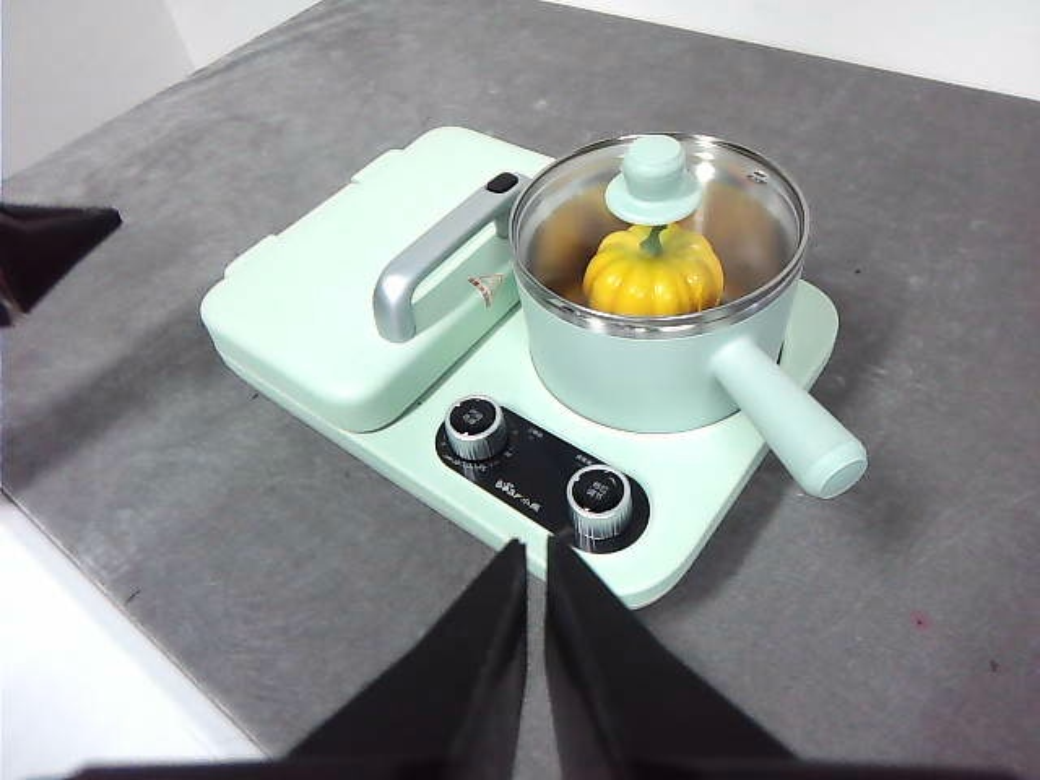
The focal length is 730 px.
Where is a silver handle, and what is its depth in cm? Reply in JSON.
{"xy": [426, 268], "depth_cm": 42.4}
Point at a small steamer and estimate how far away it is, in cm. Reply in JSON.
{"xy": [683, 366], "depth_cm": 36.8}
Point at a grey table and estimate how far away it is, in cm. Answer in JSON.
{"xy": [910, 538], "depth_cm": 41.5}
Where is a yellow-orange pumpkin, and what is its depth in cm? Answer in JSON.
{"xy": [654, 273], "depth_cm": 42.2}
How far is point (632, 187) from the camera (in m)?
0.373
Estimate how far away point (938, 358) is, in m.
0.494
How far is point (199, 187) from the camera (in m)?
0.731
